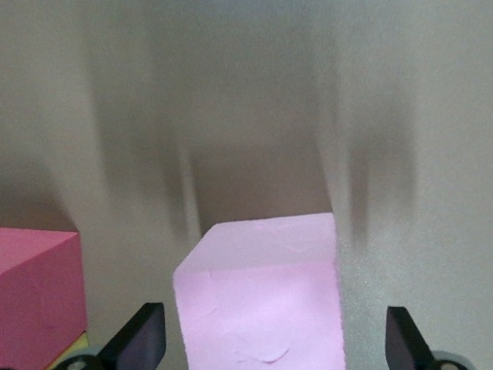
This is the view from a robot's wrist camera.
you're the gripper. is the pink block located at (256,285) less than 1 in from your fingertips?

Nope.

